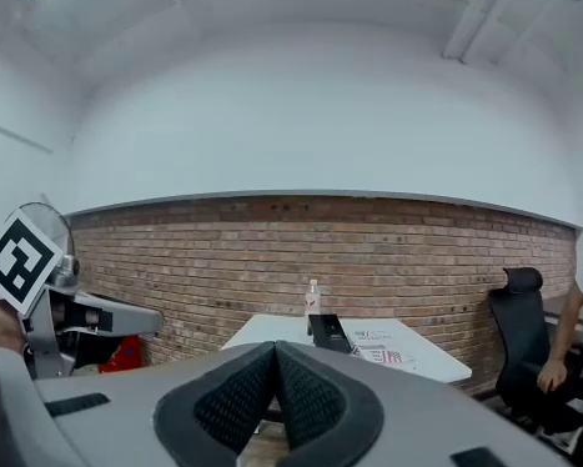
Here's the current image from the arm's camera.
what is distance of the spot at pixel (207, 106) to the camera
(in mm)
roughly 1071 mm
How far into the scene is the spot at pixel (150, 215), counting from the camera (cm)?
roughly 118.4 cm
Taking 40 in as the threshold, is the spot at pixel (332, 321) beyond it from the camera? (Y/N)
N
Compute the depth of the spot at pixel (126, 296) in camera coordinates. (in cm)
roughly 111.8 cm
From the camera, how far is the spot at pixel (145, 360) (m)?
roughly 1.034 m
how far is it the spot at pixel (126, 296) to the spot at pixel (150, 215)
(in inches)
roughly 26.9 in
